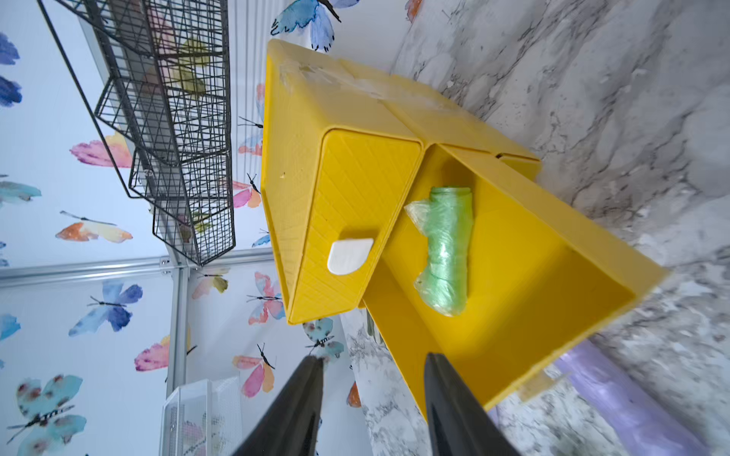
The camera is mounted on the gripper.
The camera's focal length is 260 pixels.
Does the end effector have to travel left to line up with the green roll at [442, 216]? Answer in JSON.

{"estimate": false}

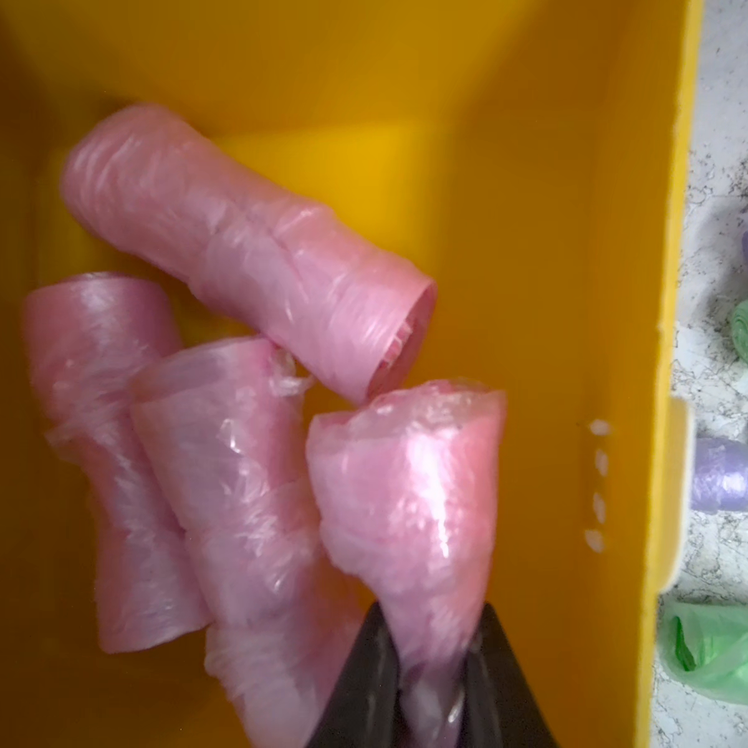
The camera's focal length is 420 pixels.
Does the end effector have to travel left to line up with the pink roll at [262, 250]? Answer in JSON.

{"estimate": true}

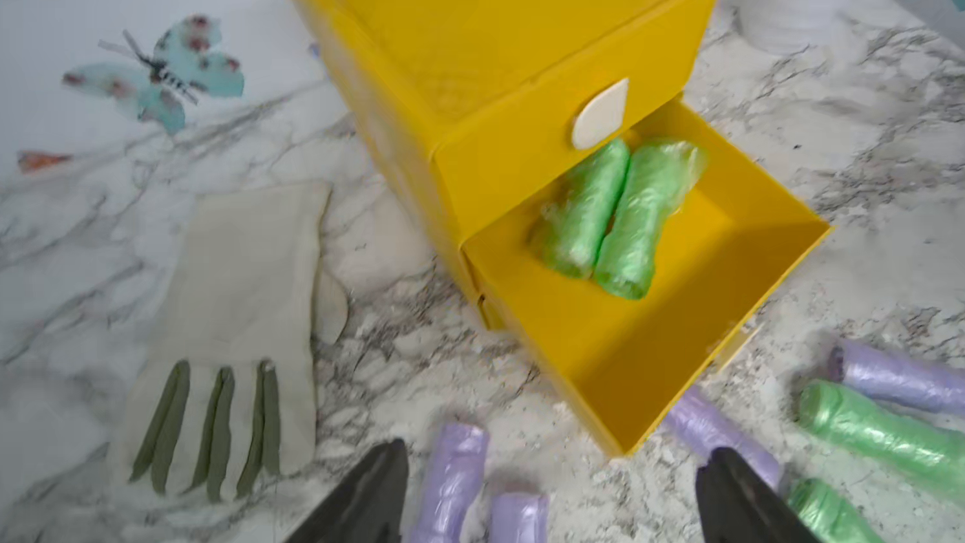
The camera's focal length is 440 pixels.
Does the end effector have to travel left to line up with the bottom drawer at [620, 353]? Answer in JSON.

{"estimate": false}

